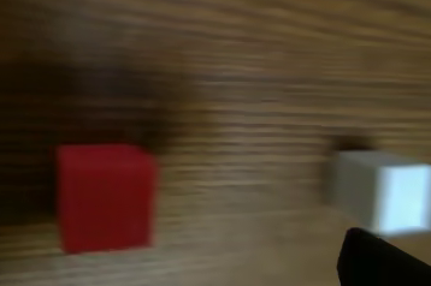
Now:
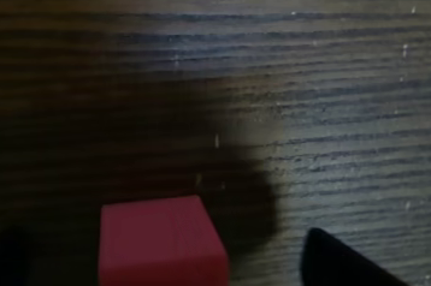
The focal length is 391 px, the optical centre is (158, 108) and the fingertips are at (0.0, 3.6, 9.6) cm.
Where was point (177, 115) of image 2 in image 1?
[121, 81]
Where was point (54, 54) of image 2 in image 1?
[38, 23]
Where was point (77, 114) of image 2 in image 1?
[48, 70]
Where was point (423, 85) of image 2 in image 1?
[287, 82]
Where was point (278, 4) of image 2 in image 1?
[197, 13]
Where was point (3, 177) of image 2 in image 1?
out of view
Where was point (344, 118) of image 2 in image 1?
[235, 98]
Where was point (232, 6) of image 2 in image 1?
[166, 10]
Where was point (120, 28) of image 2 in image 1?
[88, 12]
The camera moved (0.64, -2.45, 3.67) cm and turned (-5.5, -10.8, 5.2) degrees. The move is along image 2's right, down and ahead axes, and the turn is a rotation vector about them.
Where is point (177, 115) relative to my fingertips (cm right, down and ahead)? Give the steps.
In image 1: (121, 81)
Lens distortion: small
Corrected for the turn = (121, 81) rotated by (5.5, 10.8, -5.2) degrees = (191, 43)
Disparity in y = 43 - 115 = -72 px
Pixels from centre = 43 - 108 = -65 px
Depth = (focal length × move down - pixels from centre × move ahead) / disparity = (391 × (-2.45) - (-65) × 3.67) / (-72) = (-957.95 - (-238.55)) / (-72) = -719.4 / (-72) = 10.0 cm
Right of the camera = (x - centre x) × depth / focal length = (177 - 158) × 10.0 / 391 = 0.5 cm
Down from the camera = (y - centre y) × depth / focal length = (115 - 108) × 10.0 / 391 = 0.2 cm
Offset = (right, down, depth) - fingertips = (0.5, 0.2, 10.0) - (0.0, 3.6, 9.6) = (0.5, -3.4, 0.4) cm
Would closing now pinch that exact spot? no
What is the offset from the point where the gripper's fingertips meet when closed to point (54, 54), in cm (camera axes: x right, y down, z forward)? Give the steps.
In image 1: (38, 23)
Lens distortion: small
Corrected for the turn = (38, 23) rotated by (5.5, 10.8, -5.2) degrees = (104, -5)
Disparity in y = -5 - 54 = -59 px
Pixels from centre = -5 - 108 = -113 px
Depth = (focal length × move down - pixels from centre × move ahead) / disparity = (391 × (-2.45) - (-113) × 3.67) / (-59) = (-957.95 - (-414.71)) / (-59) = -543.24 / (-59) = 9.2 cm
Right of the camera = (x - centre x) × depth / focal length = (54 - 158) × 9.2 / 391 = -2.4 cm
Down from the camera = (y - centre y) × depth / focal length = (54 - 108) × 9.2 / 391 = -1.3 cm
Offset = (right, down, depth) - fingertips = (-2.4, -1.3, 9.2) - (0.0, 3.6, 9.6) = (-2.4, -4.9, -0.4) cm
Would closing now pinch that exact spot? no
